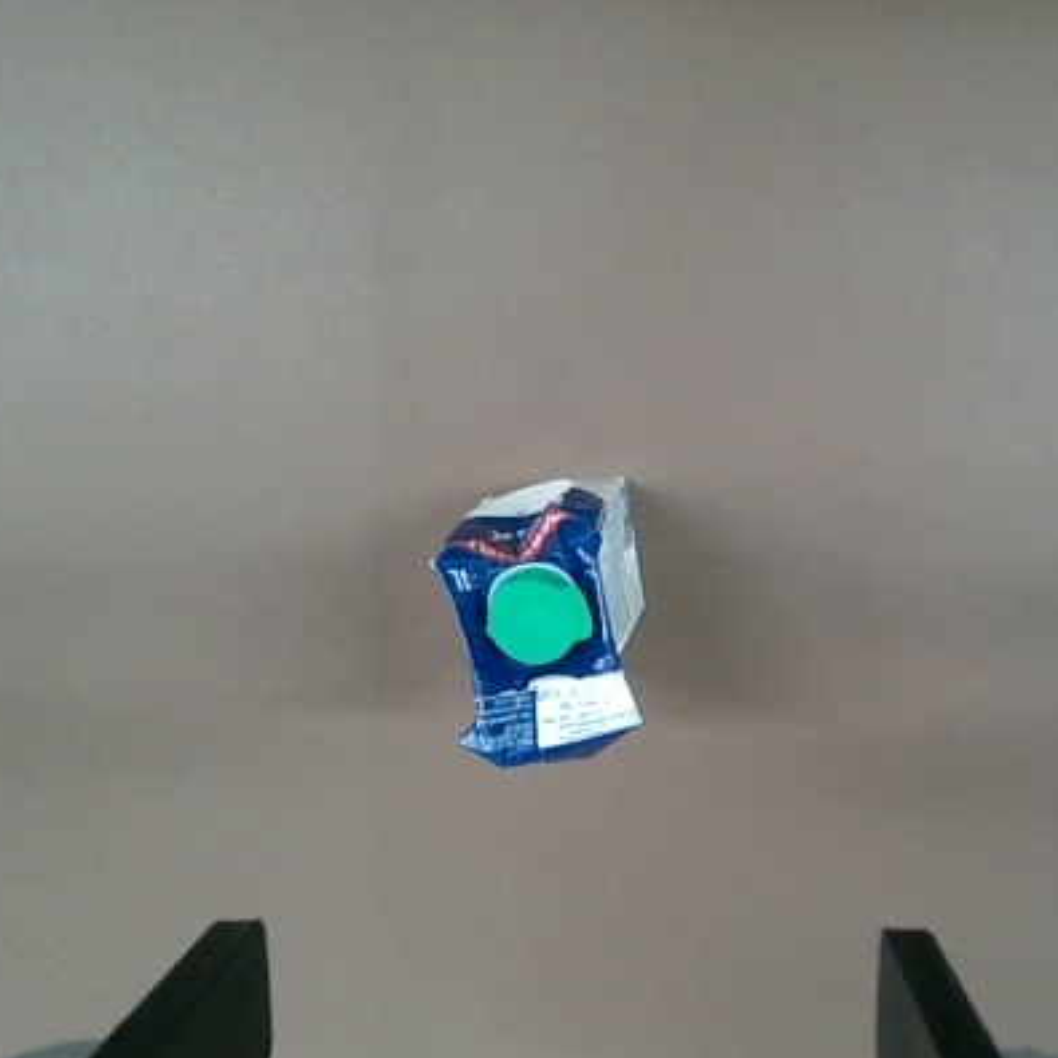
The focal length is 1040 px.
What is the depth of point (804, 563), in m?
0.537
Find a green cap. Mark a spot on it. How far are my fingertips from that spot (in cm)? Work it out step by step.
Where the fingertips would meet: at (584, 954), depth ≈ 16.4 cm
Green cap: at (542, 614), depth ≈ 34.1 cm
Forward = object depth - fingertip depth = 34.1 - 16.4 = 17.7 cm
Right of the fingertips ≈ -2.5 cm
Down from the fingertips ≈ -4.7 cm
Straight-line distance = √(forward² + right² + down²) = √(17.7² + (-2.5)² + (-4.7)²) = 18.5 cm
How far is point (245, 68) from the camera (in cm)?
49.1
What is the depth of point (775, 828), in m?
0.564
